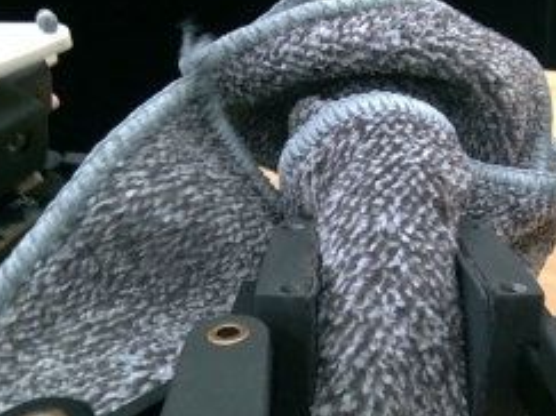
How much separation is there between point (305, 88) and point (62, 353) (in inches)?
2.97

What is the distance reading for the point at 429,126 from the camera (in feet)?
0.32

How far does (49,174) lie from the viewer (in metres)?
0.19

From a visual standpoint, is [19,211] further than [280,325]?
Yes

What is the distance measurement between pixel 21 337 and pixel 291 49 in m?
0.08

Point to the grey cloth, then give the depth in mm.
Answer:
(358, 179), 91 mm

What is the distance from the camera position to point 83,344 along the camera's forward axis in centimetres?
9.9

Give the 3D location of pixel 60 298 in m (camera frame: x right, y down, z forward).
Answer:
(-0.042, 0.018, 0.101)

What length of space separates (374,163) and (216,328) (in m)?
0.04

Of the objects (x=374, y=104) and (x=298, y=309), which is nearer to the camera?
(x=298, y=309)

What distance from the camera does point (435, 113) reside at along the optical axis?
100mm

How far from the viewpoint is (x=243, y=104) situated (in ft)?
0.41

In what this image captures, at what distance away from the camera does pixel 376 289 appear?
0.08 metres

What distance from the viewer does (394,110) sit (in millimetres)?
98

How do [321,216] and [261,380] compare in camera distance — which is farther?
[321,216]

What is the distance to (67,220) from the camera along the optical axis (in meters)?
0.10

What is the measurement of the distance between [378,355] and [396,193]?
29 mm

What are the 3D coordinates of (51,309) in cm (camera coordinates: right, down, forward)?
(-4.3, 2.0, 10.1)
